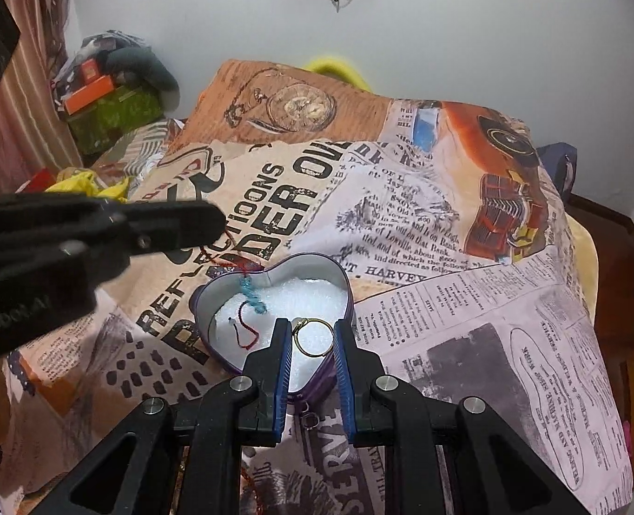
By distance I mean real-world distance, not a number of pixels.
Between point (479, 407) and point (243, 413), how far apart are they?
6.5 centimetres

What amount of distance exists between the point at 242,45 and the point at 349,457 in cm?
154.3

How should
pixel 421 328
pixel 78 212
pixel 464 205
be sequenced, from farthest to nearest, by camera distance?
pixel 464 205 → pixel 421 328 → pixel 78 212

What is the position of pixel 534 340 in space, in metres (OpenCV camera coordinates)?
(0.158, 0.060, 0.157)

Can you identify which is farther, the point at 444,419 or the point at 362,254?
the point at 362,254

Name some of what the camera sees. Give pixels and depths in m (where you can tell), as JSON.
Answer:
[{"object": "heart tin", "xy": [270, 271], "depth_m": 0.194}, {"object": "red cord", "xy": [247, 328]}]

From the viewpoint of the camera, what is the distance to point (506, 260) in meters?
0.235

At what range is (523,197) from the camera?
1.062ft

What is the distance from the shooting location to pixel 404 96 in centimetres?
112.4

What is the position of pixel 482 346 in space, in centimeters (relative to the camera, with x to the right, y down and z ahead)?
(11.1, 5.9, 16.3)

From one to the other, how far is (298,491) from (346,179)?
263 millimetres

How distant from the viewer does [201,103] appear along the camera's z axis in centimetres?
52.3

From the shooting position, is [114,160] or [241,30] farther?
[241,30]

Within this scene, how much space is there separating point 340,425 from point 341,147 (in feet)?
0.934

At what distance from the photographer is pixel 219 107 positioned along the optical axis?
0.503 m

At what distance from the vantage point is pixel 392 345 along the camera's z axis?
17.6 centimetres

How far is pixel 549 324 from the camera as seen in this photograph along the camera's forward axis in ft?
0.541

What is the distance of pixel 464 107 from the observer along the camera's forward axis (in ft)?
1.752
